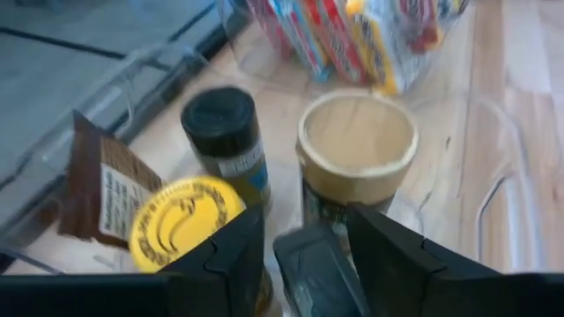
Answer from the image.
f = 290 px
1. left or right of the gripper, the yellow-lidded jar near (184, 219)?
left
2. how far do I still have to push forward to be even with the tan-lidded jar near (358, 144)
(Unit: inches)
1.5 inches
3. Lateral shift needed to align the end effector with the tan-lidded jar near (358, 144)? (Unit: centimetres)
right: 2.6 centimetres
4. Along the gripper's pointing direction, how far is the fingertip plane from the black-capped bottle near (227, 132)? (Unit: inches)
2.4 inches
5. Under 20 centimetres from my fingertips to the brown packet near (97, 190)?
yes
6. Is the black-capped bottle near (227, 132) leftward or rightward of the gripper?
left
